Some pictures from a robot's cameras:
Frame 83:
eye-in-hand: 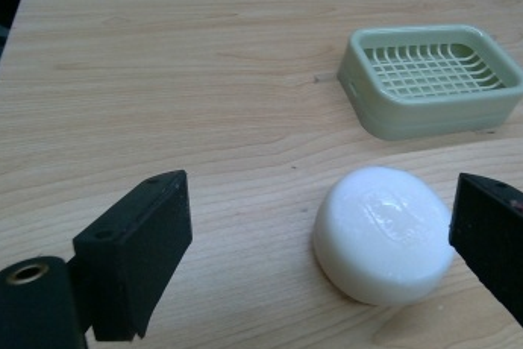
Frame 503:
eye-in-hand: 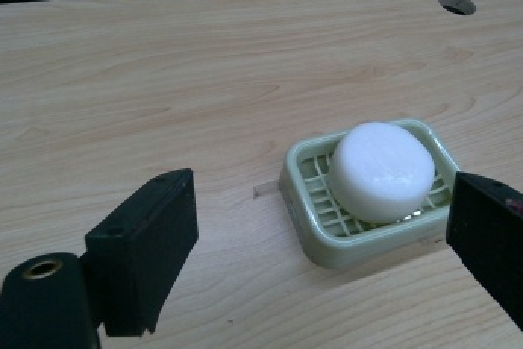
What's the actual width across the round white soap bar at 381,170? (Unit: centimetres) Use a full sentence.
In reality, the round white soap bar at 381,170 is 6.3 cm wide.
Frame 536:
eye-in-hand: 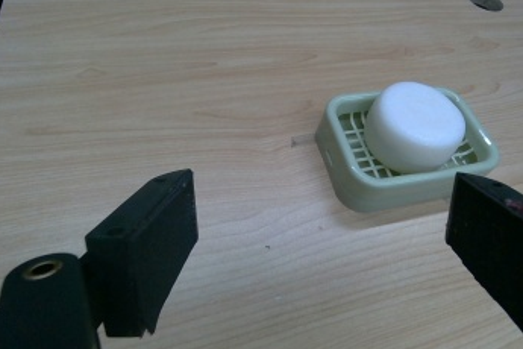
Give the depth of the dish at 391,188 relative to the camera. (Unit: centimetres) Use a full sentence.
The dish at 391,188 appears at a camera distance of 21.7 cm.
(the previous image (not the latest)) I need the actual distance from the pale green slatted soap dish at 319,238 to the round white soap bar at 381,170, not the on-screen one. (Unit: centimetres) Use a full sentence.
The distance from the pale green slatted soap dish at 319,238 to the round white soap bar at 381,170 is 5.6 cm.
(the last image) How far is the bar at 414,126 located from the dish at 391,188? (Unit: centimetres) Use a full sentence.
Between the bar at 414,126 and the dish at 391,188, the distance is 4.4 cm.
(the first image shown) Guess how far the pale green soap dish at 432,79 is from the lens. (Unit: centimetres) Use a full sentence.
The pale green soap dish at 432,79 appears at a camera distance of 24.9 cm.
